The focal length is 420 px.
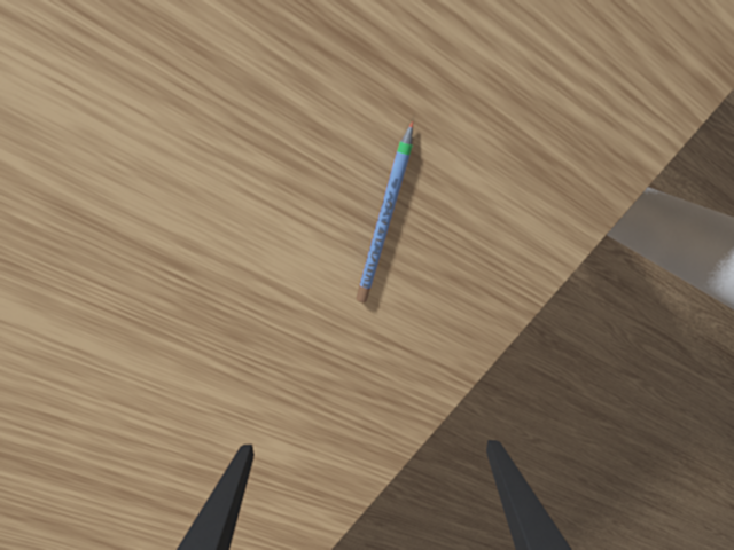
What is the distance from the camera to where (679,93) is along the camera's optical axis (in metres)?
0.268

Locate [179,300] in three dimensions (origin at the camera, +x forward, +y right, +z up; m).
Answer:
(0.312, -0.141, -0.019)

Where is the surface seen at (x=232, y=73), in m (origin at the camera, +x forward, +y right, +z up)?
(0.250, -0.081, 0.121)

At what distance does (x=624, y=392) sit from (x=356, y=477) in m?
1.116

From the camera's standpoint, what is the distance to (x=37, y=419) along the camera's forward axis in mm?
352

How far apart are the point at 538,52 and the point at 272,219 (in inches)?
7.85

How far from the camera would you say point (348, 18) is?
0.241 meters

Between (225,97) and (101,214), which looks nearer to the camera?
(225,97)

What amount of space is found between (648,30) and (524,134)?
0.090 metres

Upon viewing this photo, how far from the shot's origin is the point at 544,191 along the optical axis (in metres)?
0.291

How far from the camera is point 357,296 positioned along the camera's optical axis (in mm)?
312

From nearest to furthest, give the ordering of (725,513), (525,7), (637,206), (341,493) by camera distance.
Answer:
(525,7) < (341,493) < (637,206) < (725,513)

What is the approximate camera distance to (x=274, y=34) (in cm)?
24.2

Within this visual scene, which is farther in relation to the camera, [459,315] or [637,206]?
[637,206]

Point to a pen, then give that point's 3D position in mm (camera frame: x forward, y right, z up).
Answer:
[385,214], at (283, 13, 41)

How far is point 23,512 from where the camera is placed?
39.9 centimetres

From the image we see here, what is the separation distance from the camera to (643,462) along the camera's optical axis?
134.1 centimetres

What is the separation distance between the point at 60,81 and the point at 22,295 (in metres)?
0.157
